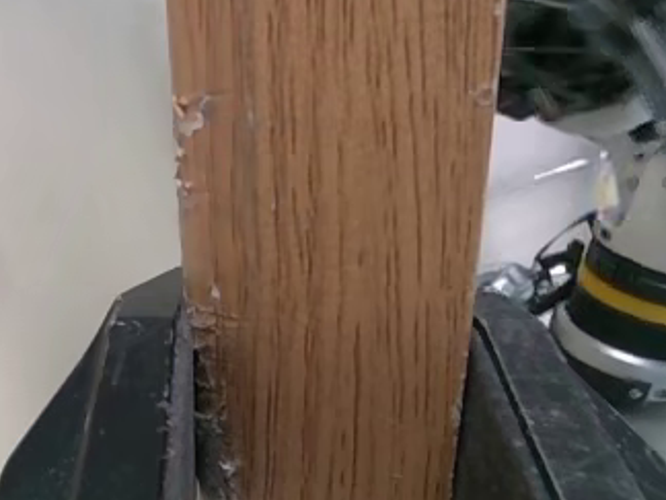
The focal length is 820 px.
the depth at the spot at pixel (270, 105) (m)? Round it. about 0.07 m
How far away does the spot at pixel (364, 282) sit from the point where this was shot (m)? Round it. about 0.07 m
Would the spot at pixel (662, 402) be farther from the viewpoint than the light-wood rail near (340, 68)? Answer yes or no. yes
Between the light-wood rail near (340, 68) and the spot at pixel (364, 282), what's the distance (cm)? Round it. about 2 cm
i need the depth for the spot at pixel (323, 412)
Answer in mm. about 79 mm
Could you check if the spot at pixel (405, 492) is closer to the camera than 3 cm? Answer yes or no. no
